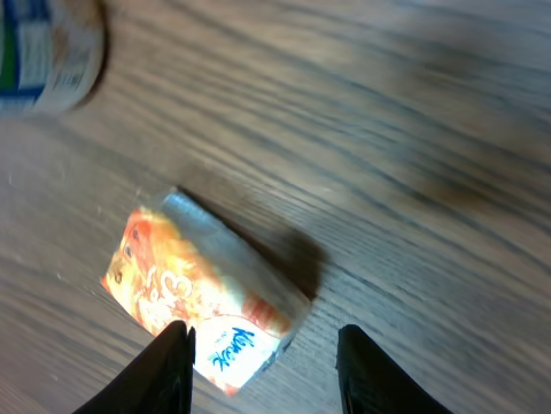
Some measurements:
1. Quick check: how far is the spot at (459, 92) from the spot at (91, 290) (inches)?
7.8in
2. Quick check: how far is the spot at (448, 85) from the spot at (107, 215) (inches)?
6.2in
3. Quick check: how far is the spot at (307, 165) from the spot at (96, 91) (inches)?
4.0in
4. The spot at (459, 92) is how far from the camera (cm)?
11.0cm
